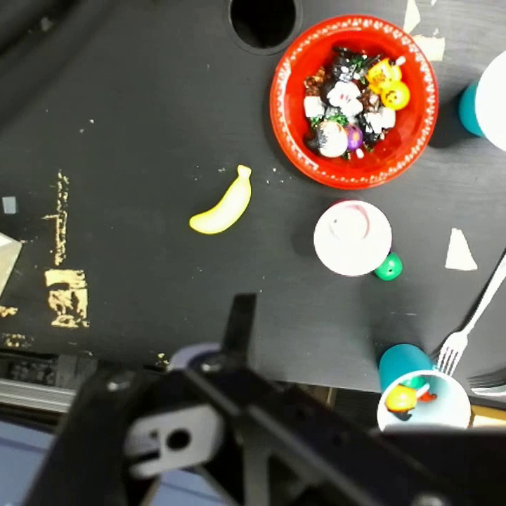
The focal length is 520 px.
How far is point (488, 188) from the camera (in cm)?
61.5
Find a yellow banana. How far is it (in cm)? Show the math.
Location: (215, 220)
Opposite edges: (201, 233), (249, 180)
Apparent span = √((249 − 201)² + (233 − 180)²) = 72 px
True span ≈ 8.3 cm
Depth = focal length × true span ÷ apparent span = 520 × 8.3 ÷ 72 = 59.9 cm
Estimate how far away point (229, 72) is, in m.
0.584
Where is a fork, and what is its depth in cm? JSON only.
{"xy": [455, 343], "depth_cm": 65.4}
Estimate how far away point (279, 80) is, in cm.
53.7
